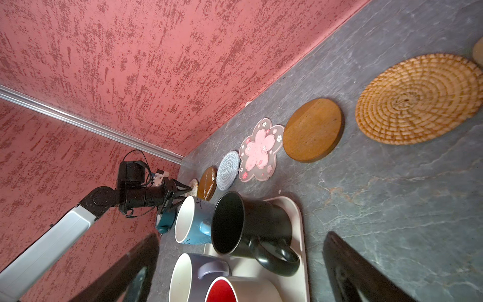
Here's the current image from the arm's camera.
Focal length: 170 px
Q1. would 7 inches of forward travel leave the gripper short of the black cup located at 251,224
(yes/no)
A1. no

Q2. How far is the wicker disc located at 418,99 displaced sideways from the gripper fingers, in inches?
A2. right: 8.0 inches

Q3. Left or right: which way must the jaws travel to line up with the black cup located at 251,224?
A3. right

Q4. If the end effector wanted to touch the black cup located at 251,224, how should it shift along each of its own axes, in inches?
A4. right: 0.6 inches, then down: 3.5 inches, then forward: 3.5 inches

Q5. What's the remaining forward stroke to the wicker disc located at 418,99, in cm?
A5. around 13.4 centimeters

